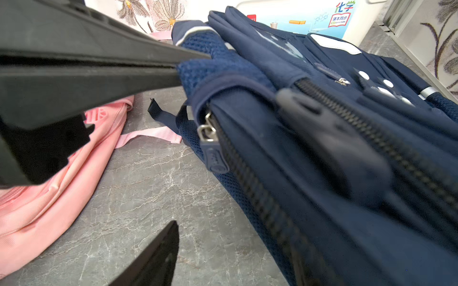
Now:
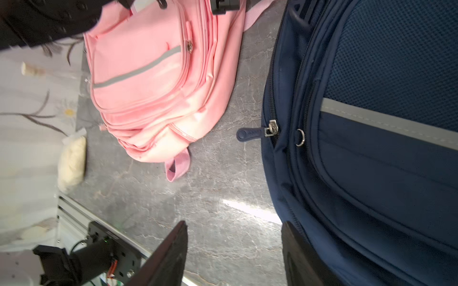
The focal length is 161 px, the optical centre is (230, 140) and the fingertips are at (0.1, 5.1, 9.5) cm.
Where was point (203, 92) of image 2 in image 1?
[35, 206]
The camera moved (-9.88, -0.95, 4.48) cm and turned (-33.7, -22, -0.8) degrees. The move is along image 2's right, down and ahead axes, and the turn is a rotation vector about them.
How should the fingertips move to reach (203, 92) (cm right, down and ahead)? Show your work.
Same point in image 1: (35, 206)
Lens distortion: small
Corrected for the turn = (35, 206) rotated by (33.7, 22, 0.8) degrees = (147, 101)
Parallax in x = 147 - 203 = -56 px
Pixels from centre = 147 - 230 = -83 px
Depth = (focal length · move right - pixels from centre · move ahead) / parallax = (161 · (-9.88) - (-83) · 4.48) / (-56) = (-1590.68 - (-371.84)) / (-56) = -1218.84 / (-56) = 21.8 cm
Right of the camera ≈ -3.6 cm
Down from the camera ≈ -6.1 cm
Offset = (right, down, depth) - fingertips = (-3.6, -6.1, 21.8) - (0.1, 5.1, 9.5) = (-3.7, -11.2, 12.3) cm
If I closed now, would that point be between the fingertips? no
